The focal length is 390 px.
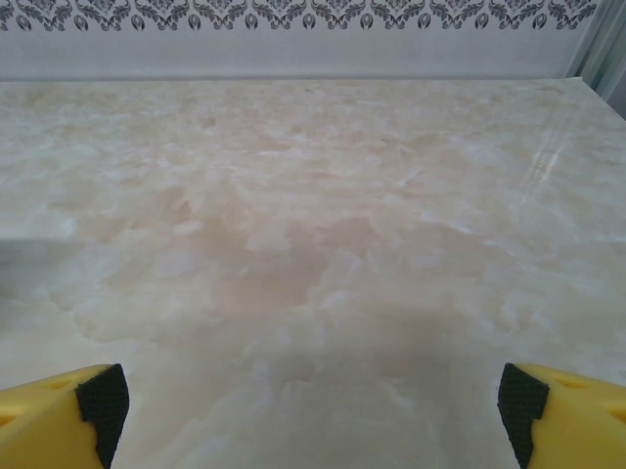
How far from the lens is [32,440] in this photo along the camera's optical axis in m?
0.064

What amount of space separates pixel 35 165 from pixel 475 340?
33.4cm

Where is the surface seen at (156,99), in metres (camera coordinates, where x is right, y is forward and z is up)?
(-0.150, 0.368, 0.134)

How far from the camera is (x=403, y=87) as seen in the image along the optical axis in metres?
0.381

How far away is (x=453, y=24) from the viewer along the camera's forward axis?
15.35 inches

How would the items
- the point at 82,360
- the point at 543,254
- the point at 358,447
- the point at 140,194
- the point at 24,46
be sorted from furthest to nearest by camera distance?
the point at 24,46 > the point at 140,194 > the point at 543,254 > the point at 82,360 > the point at 358,447

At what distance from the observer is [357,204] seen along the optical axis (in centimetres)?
26.4

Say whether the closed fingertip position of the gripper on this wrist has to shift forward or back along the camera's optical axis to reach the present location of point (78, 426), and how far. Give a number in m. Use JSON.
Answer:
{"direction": "back", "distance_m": 0.017}

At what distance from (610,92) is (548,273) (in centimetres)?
29.1

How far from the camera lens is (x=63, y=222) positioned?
253 mm

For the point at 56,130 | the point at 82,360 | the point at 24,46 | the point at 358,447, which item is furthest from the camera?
the point at 24,46

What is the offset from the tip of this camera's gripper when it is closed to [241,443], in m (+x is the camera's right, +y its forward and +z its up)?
(-0.031, 0.068, -0.051)

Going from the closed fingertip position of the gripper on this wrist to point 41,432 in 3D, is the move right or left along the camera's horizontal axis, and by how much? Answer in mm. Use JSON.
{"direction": "left", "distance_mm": 48}

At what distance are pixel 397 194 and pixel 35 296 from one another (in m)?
0.231

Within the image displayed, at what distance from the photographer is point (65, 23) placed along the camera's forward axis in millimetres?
394

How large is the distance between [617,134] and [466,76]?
16.3 cm

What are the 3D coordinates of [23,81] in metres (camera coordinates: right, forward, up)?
(-0.297, 0.391, 0.162)

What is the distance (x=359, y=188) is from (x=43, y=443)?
0.235 m

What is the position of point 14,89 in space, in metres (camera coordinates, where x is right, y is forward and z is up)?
(-0.300, 0.382, 0.150)

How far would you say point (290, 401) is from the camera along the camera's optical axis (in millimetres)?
173

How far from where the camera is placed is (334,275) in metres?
0.222

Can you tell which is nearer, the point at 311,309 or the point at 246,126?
the point at 311,309

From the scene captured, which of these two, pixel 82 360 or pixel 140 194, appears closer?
pixel 82 360

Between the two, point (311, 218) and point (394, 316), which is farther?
point (311, 218)

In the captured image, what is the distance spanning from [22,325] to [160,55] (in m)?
0.326

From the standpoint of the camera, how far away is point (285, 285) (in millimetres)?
217

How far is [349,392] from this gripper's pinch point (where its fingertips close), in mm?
91
